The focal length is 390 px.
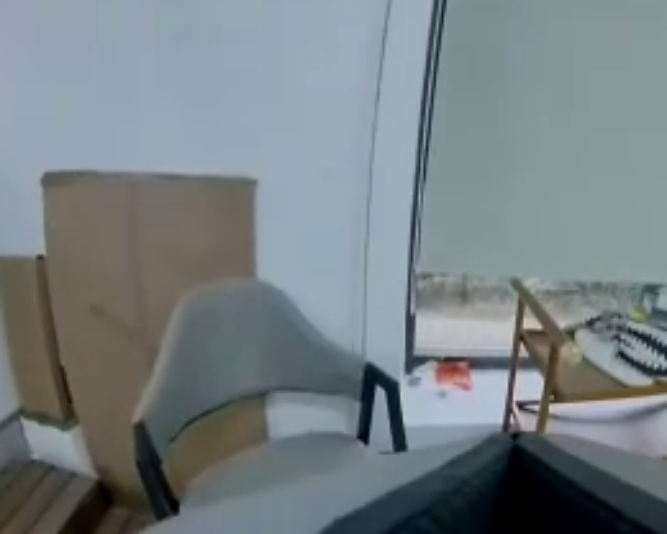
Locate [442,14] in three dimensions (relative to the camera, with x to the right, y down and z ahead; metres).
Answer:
(0.253, -0.722, 0.958)

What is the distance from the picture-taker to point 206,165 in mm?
997

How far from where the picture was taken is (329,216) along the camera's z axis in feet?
3.154

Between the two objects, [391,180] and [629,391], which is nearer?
[629,391]

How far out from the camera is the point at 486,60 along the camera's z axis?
0.961 metres

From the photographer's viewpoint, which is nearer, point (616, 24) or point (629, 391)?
point (629, 391)

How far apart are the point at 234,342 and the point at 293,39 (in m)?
0.713

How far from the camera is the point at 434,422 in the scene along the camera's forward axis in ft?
3.411

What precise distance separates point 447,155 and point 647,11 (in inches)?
32.32

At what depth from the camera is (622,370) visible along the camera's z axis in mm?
670

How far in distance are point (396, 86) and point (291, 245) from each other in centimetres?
45.1

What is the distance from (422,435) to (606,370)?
549mm

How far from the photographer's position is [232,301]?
98.3cm

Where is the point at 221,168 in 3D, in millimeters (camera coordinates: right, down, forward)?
(-278, -233, 990)

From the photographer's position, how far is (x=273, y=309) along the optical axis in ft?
3.301

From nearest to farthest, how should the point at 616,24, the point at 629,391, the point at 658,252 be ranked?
the point at 629,391 → the point at 616,24 → the point at 658,252

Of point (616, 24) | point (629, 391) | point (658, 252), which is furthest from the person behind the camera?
point (658, 252)

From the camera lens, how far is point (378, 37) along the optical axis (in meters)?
0.837

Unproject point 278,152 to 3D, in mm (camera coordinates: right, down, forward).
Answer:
(-138, -266, 952)

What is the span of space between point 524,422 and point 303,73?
103.5cm

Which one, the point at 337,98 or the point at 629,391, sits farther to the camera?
the point at 337,98

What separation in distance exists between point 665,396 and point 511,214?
2.547ft

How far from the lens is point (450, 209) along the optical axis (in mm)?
1091
